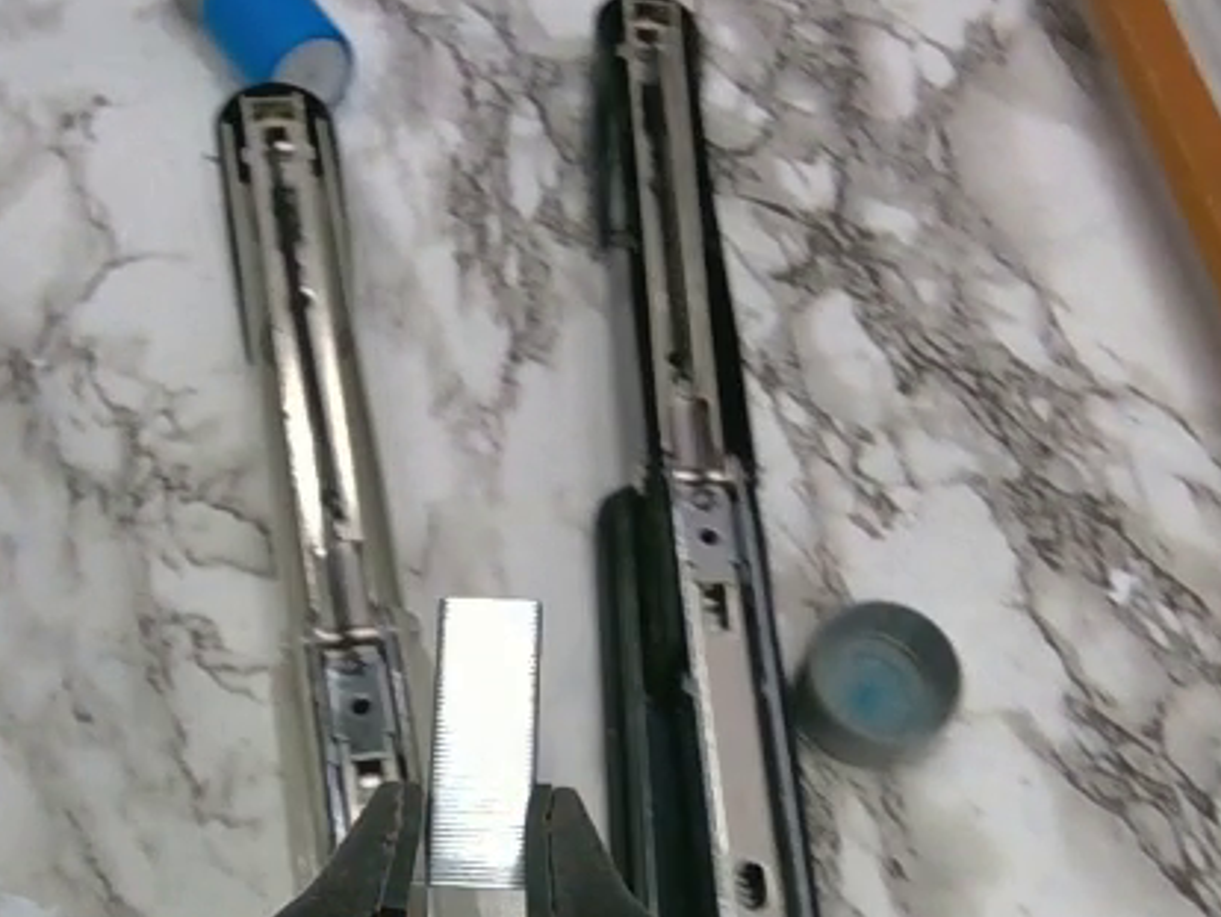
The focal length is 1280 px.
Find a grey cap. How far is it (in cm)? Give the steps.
Location: (874, 679)
Endpoints: (803, 647), (951, 721)
Size in the image = sqrt((951 - 803)^2 + (721 - 647)^2) = 165 px
Actual size ≈ 3.3 cm
Distance = focal length * actual size / size in the image = 1280 * 3.3 / 165 = 25.6 cm
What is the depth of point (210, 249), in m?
0.31
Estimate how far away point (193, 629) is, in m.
0.27
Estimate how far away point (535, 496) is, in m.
0.29
